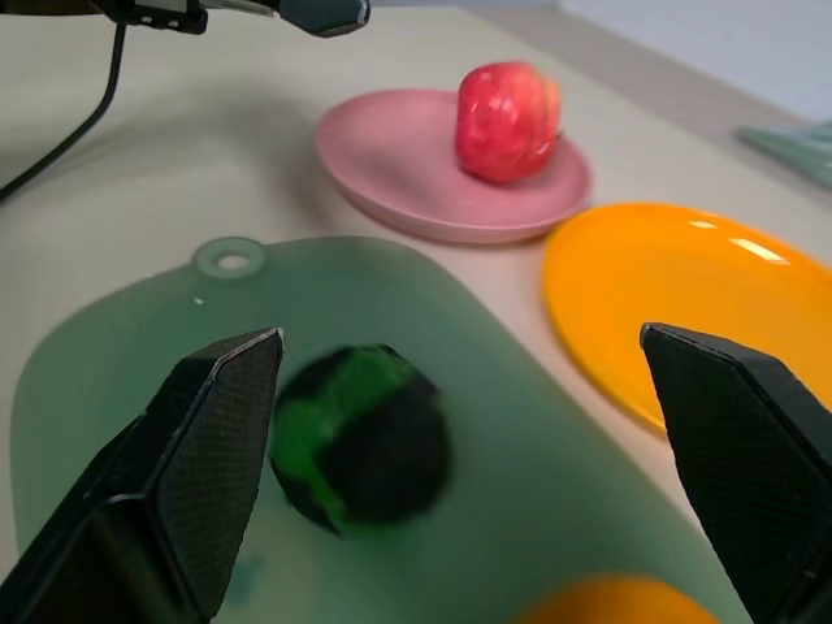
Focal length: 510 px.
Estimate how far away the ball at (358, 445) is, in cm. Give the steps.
Real size: about 6.2 cm
Endpoints: (336, 349), (378, 527)
Size in the image = sqrt((378 - 336)^2 + (527 - 349)^2) = 183 px
Depth = focal length * real size / size in the image = 510 * 6.2 / 183 = 17.3 cm
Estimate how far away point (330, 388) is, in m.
0.170
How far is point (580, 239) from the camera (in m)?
0.329
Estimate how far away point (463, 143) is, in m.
0.345
